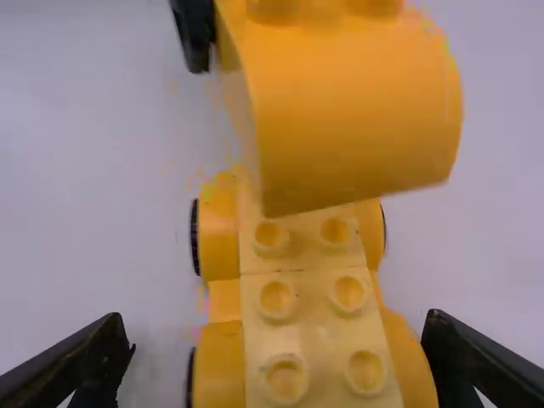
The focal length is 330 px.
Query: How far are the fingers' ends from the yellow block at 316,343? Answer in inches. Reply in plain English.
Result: That's about 1.1 in.
